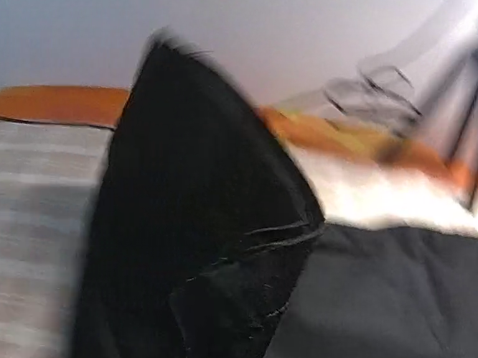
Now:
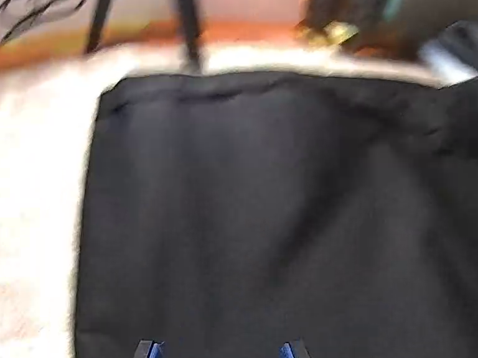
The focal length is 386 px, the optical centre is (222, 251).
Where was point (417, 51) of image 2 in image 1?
out of view
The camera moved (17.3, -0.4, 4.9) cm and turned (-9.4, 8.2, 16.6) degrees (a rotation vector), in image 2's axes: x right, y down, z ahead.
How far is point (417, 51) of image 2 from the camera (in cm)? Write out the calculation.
In image 1: out of view, so can't triangulate
Depth by eye ~ 35.4 cm
